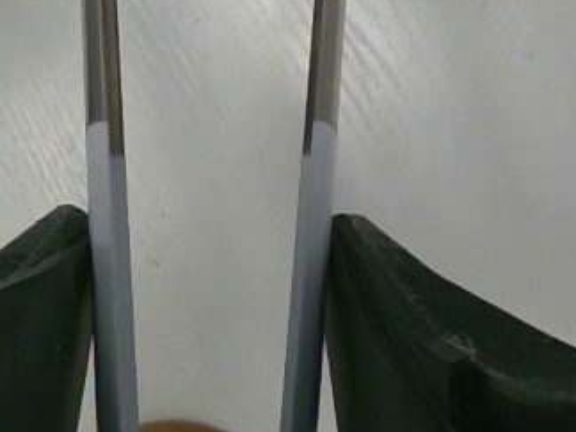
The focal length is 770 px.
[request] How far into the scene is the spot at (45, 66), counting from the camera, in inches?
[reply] ~11.0 in
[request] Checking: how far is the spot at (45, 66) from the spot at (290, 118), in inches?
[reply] ~3.7 in
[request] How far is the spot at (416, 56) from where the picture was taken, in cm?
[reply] ~28.2 cm
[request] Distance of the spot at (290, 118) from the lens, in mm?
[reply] ~286 mm
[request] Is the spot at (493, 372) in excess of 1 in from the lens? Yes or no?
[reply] yes
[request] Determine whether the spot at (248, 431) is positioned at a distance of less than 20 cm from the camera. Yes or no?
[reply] no
